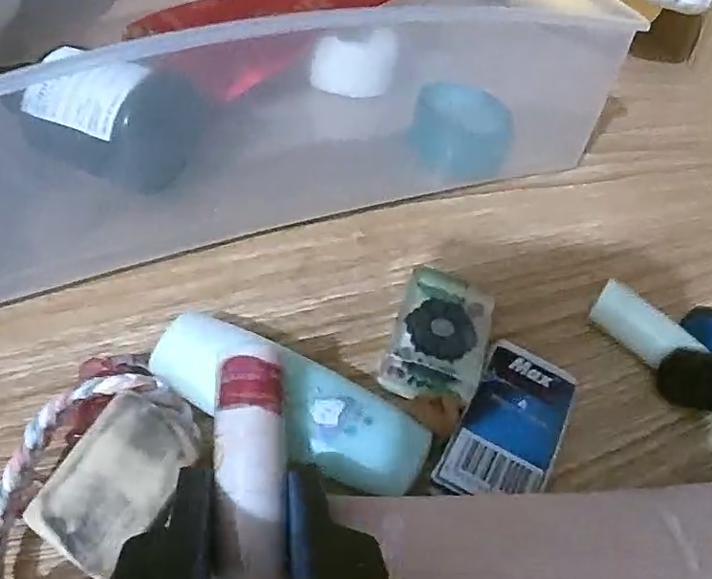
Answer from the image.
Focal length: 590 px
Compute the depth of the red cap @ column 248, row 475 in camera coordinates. 0.110m
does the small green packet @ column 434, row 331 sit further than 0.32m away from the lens no
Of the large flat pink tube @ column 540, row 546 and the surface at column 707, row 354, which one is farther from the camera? the surface at column 707, row 354
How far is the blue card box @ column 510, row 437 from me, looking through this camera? 0.142m
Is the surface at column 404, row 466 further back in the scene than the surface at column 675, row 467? no
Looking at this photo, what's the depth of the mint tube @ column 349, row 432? 0.132m
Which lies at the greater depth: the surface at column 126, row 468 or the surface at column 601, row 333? the surface at column 601, row 333
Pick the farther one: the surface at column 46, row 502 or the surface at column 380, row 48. the surface at column 380, row 48
